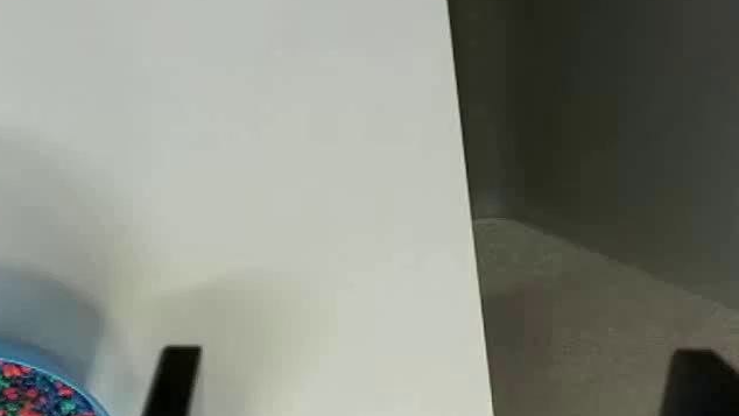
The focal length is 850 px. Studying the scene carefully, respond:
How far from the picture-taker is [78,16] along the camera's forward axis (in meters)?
0.437

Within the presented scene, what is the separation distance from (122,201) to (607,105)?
0.467 m

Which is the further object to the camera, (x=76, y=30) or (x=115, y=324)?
(x=115, y=324)

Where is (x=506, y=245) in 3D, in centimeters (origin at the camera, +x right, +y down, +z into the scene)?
(23.6, 6.8, 153.8)

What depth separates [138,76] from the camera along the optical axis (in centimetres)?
45.8

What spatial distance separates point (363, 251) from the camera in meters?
0.548

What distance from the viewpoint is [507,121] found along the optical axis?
0.914 m

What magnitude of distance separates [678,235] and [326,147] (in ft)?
1.239

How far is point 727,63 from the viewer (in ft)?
2.190

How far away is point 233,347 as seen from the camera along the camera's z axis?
54.6 cm

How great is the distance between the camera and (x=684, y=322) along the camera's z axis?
5.694 ft

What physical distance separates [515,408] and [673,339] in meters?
0.337

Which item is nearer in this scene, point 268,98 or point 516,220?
point 268,98

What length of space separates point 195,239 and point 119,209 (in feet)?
0.161

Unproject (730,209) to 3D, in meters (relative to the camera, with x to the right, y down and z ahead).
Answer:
(0.275, 0.003, 0.701)

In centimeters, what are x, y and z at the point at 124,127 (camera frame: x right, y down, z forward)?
(-13.5, -4.5, 46.6)

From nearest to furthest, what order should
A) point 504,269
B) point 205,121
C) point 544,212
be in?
point 205,121
point 544,212
point 504,269

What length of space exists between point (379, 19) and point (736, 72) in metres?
0.309

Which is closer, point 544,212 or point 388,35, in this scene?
point 388,35

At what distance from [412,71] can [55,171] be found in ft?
0.692

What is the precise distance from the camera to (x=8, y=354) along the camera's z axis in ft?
1.461

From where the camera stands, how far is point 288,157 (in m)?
0.505

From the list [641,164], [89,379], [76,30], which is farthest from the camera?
[641,164]
